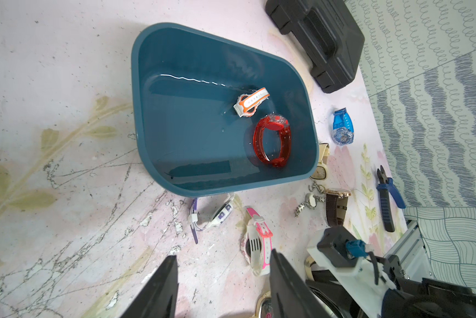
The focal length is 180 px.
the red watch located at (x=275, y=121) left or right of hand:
right
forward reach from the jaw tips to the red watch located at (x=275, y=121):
21.7 cm
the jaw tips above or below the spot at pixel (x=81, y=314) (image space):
above
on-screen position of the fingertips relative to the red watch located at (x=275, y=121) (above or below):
below
